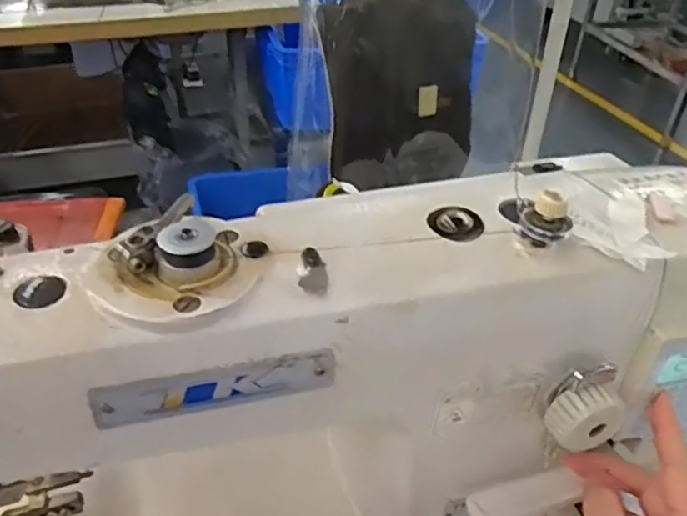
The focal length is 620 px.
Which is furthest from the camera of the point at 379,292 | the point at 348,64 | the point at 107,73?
the point at 107,73

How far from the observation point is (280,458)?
17.17 inches

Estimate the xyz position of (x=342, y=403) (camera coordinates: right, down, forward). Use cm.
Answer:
(-0.1, 7.2, 30.5)

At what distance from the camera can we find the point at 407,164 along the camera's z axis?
623 millimetres

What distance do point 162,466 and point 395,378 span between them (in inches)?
8.67

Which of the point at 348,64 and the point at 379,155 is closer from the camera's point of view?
the point at 348,64

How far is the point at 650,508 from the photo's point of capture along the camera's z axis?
0.337 m

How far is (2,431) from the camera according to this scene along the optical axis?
25.9cm

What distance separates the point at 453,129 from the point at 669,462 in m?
0.382

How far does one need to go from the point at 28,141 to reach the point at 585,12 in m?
2.218

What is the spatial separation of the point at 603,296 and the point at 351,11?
1.091 feet

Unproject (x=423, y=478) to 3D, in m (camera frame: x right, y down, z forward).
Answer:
(0.048, 0.130, 0.364)

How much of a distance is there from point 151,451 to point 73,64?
164.1 centimetres

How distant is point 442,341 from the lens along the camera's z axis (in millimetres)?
304

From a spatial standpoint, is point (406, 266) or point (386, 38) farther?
point (386, 38)

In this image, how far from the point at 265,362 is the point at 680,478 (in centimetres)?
23.2

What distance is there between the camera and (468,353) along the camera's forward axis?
314 mm

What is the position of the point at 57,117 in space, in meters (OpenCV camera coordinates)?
(-0.775, -0.380, 1.667)

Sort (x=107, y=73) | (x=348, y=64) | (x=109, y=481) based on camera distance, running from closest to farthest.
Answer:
1. (x=109, y=481)
2. (x=348, y=64)
3. (x=107, y=73)

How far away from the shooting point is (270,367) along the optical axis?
278 mm

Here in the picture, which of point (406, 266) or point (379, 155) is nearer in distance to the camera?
point (406, 266)

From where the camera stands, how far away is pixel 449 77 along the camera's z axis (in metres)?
0.601

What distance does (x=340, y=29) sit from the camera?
20.85 inches
